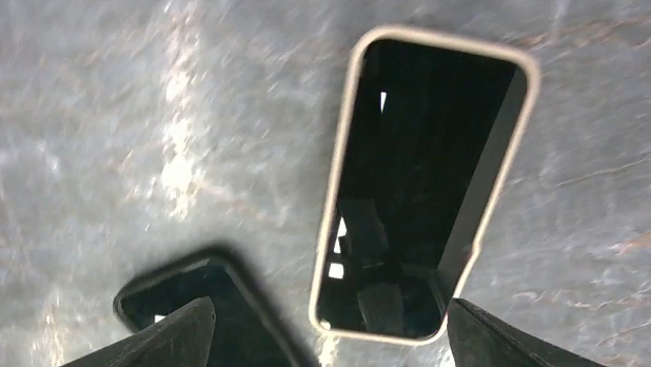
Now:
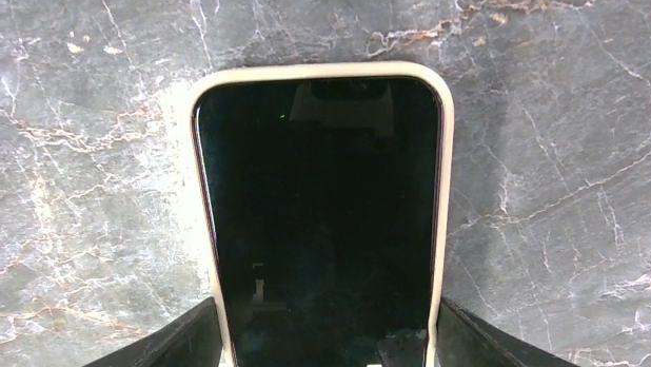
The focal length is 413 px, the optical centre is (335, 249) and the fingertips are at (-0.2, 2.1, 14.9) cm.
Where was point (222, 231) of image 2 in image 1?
[353, 145]
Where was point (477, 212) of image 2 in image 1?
[524, 173]
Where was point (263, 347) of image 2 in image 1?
[352, 239]
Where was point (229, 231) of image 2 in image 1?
[357, 146]
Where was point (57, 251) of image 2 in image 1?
[212, 135]
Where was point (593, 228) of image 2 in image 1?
[595, 202]
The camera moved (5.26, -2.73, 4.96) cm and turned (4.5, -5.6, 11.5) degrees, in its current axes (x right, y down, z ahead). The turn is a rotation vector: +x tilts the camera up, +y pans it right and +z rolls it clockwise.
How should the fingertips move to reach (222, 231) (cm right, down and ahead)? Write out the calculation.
In image 1: (353, 145)
Lens distortion: small
Corrected for the turn = (353, 145) rotated by (-4.5, 5.6, -11.5) degrees = (375, 173)
Parallax in x = 375 − 222 = 153 px
Pixels from centre = 375 − 335 = 40 px
Depth = (focal length × move right − pixels from centre × move ahead) / parallax = (413 × 5.26 − 40 × 4.96) / 153 = (2172.38 − 198.4) / 153 = 1973.98 / 153 = 12.9 cm
Right of the camera = (x − centre x) × depth / focal length = (222 − 335) × 12.9 / 413 = -3.5 cm
Down from the camera = (y − centre y) × depth / focal length = (231 − 249) × 12.9 / 413 = -0.6 cm
From the fingertips = (right, down, depth) − fingertips = (-3.5, -0.6, 12.9) − (-0.2, 2.1, 14.9) = (-3.3, -2.7, -2.0) cm
Between the fingers? no
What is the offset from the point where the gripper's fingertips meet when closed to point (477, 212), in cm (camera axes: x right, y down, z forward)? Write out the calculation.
In image 1: (524, 173)
Lens distortion: small
Corrected for the turn = (524, 173) rotated by (-4.5, 5.6, -11.5) degrees = (555, 162)
Parallax in x = 555 − 477 = 78 px
Pixels from centre = 555 − 335 = 220 px
Depth = (focal length × move right − pixels from centre × move ahead) / parallax = (413 × 5.26 − 220 × 4.96) / 78 = (2172.38 − 1091.2) / 78 = 1081.18 / 78 = 13.9 cm
Right of the camera = (x − centre x) × depth / focal length = (477 − 335) × 13.9 / 413 = 4.8 cm
Down from the camera = (y − centre y) × depth / focal length = (212 − 249) × 13.9 / 413 = -1.2 cm
From the fingertips = (right, down, depth) − fingertips = (4.8, -1.2, 13.9) − (-0.2, 2.1, 14.9) = (5.0, -3.3, -1.0) cm
Between the fingers? no
